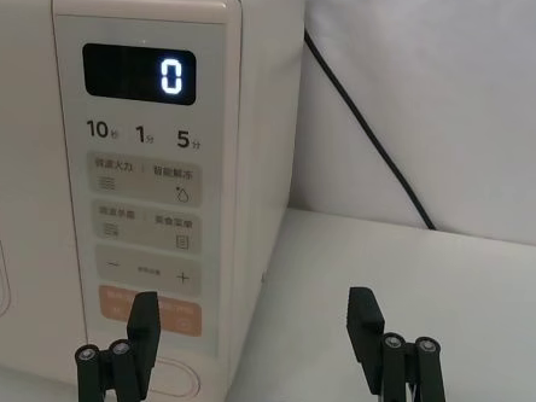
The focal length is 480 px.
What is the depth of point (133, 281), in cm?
25.0
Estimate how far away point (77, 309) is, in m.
0.268
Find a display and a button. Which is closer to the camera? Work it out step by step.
Display: at (120, 71), depth ~ 20.8 cm
Button: at (152, 271), depth ~ 24.4 cm
Depths: 20.8 < 24.4
Closer: display
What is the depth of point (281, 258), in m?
0.458
